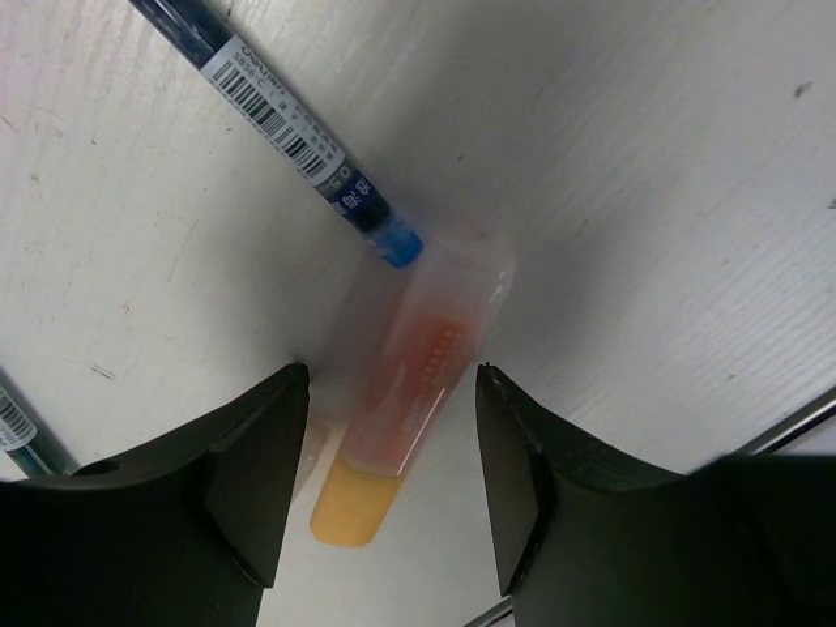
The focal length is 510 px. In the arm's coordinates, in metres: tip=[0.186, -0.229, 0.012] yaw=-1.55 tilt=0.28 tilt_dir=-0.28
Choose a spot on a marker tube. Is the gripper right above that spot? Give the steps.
Marker tube: pixel (410, 392)
Going straight down, the gripper lands at: (389, 376)
Offset right in the image ≈ 0.006 m
Offset up in the image ≈ 0.003 m
Image right, in the arm's axes = (cos(yaw), sin(yaw)) = (cos(-1.55), sin(-1.55)) = (0.021, -1.000)
Image up, in the arm's axes = (-sin(yaw), cos(yaw)) = (1.000, 0.021)
Move = offset right · image right + offset up · image up = 0.006 · (0.021, -1.000) + 0.003 · (1.000, 0.021) = (0.003, -0.006) m
Target = tip + move = (0.186, -0.229) + (0.003, -0.006) = (0.189, -0.235) m
Length of the move = √(0.003² + (-0.006)²) = 0.007 m
Lined up (within 0.02 m)? 0.007 < 0.02, so yes
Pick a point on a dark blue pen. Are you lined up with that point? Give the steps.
Dark blue pen: pixel (281, 129)
Going straight down, the gripper lands at: (389, 376)
Offset right in the image ≈ -0.020 m
Offset up in the image ≈ 0.071 m
Image right, in the arm's axes = (cos(yaw), sin(yaw)) = (cos(-1.55), sin(-1.55)) = (0.021, -1.000)
Image up, in the arm's axes = (-sin(yaw), cos(yaw)) = (1.000, 0.021)
Move = offset right · image right + offset up · image up = -0.020 · (0.021, -1.000) + 0.071 · (1.000, 0.021) = (0.071, 0.021) m
Target = tip + move = (0.186, -0.229) + (0.071, 0.021) = (0.257, -0.208) m
Length of the move = √(0.071² + 0.021²) = 0.074 m
Lined up (within 0.02 m)? 0.074 ≥ 0.02, so no
